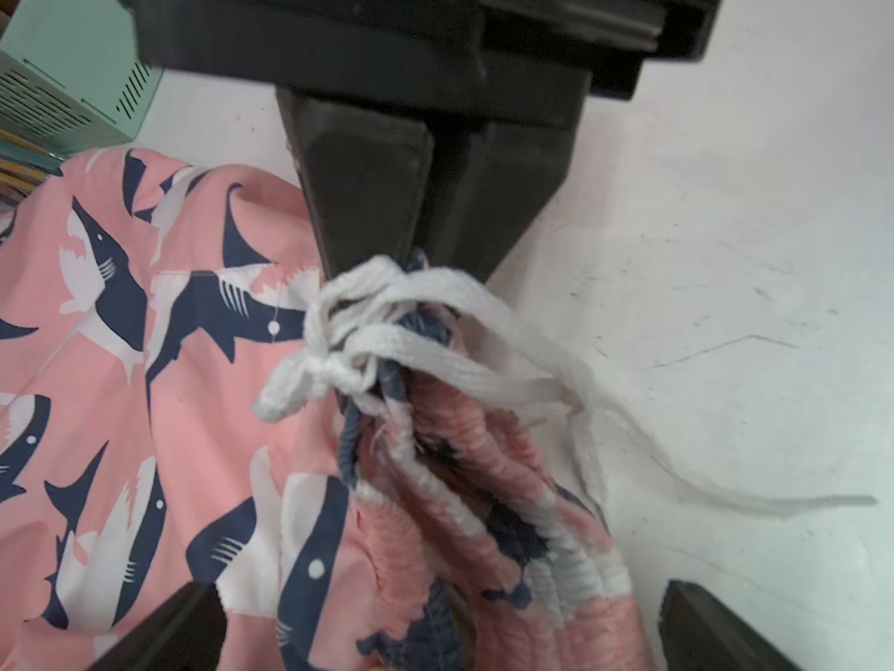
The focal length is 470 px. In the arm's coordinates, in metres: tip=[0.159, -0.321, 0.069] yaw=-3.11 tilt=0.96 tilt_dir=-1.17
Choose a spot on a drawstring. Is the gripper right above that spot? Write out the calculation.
Drawstring: at (382, 323)
Where the gripper would land: (525, 593)
Offset right in the picture ≈ 0.003 m
Offset up in the picture ≈ 0.047 m
Picture right, in the arm's axes = (cos(yaw), sin(yaw)) = (cos(-3.11), sin(-3.11)) = (-1.000, -0.032)
Picture up, in the arm's axes = (-sin(yaw), cos(yaw)) = (0.032, -1.000)
Move = offset right * picture right + offset up * picture up = 0.003 * (-1.000, -0.032) + 0.047 * (0.032, -1.000) = (-0.001, -0.047) m
Goal = tip + move = (0.159, -0.321) + (-0.001, -0.047) = (0.158, -0.368) m
Length of the move = sqrt((-0.001)^2 + (-0.047)^2) = 0.047 m
Lined up (within 0.02 m)? 0.047 >= 0.02, so no
